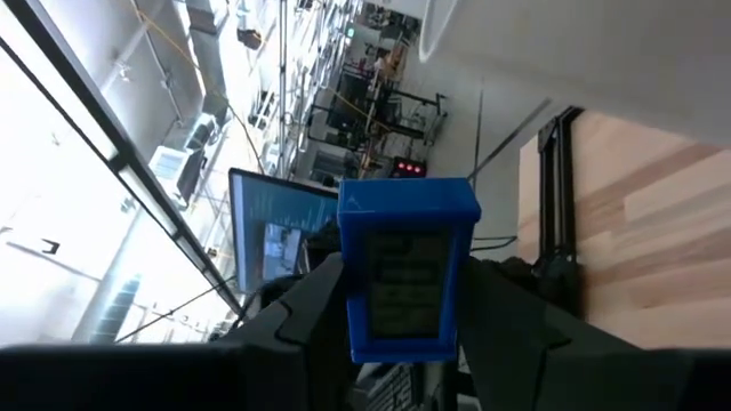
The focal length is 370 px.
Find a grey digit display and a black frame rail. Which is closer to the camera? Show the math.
Grey digit display: pixel (407, 255), depth ≈ 9.7 cm
Black frame rail: pixel (128, 154), depth ≈ 194.6 cm
Depths: 9.7 < 194.6
Closer: grey digit display
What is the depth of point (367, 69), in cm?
528.9
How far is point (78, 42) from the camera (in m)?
2.49
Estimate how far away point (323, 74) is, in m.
5.10
